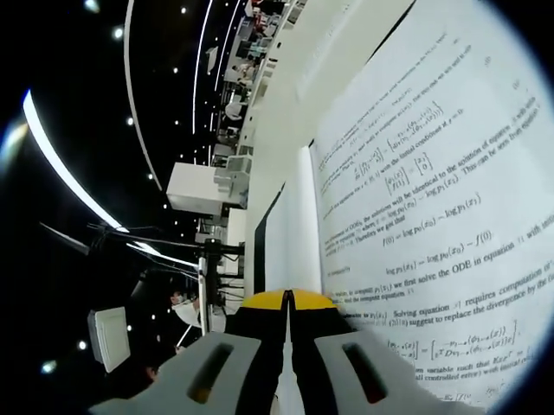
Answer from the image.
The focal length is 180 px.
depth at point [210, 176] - 414.3 centimetres
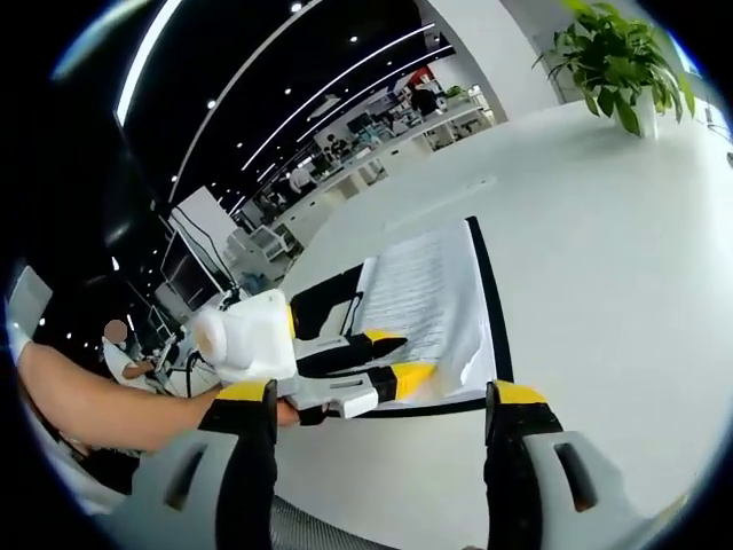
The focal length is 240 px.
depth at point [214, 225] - 370.5 centimetres
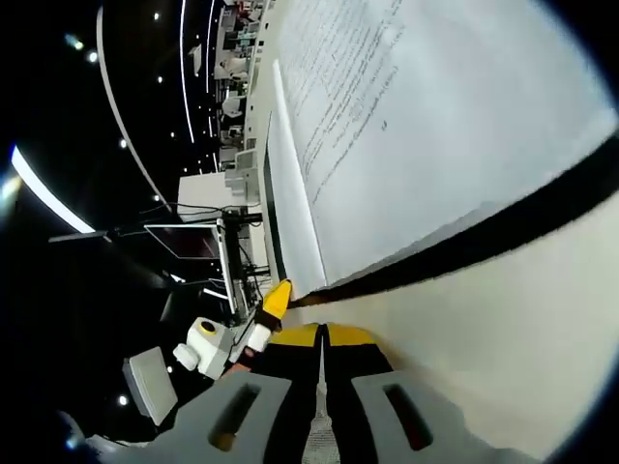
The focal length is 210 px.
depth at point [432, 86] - 3.7 centimetres
